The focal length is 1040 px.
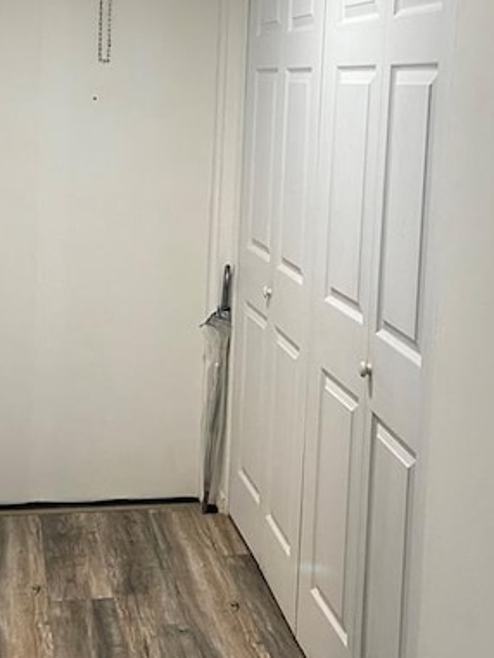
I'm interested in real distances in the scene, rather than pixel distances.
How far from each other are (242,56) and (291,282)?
37.5 inches

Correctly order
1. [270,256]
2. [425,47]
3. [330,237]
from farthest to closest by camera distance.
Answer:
1. [270,256]
2. [330,237]
3. [425,47]

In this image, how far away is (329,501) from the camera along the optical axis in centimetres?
272

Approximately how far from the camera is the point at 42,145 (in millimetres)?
3479

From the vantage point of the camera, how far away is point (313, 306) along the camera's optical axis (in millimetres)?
2786

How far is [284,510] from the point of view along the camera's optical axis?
312 centimetres

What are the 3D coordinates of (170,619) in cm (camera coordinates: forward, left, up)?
(309, 22, -82)

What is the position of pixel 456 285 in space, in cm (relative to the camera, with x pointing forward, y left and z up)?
(190, -38, 8)

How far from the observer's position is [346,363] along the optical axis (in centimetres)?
256

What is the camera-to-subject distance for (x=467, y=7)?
1.83 metres

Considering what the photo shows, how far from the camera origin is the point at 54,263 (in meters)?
3.58

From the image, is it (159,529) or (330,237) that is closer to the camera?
(330,237)

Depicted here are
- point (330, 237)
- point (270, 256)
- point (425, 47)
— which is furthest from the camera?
point (270, 256)

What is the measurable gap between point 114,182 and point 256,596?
1427 millimetres

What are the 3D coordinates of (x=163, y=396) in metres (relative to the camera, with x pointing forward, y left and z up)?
(3.78, 0.30, -0.24)

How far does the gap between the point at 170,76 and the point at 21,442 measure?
138 centimetres

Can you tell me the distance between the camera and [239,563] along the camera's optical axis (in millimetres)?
3448

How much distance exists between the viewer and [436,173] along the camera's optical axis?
2020 mm

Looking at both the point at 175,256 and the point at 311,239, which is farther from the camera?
the point at 175,256

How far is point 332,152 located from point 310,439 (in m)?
0.77

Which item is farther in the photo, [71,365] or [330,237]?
[71,365]

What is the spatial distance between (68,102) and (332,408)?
4.91 feet

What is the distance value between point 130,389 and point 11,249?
0.65m
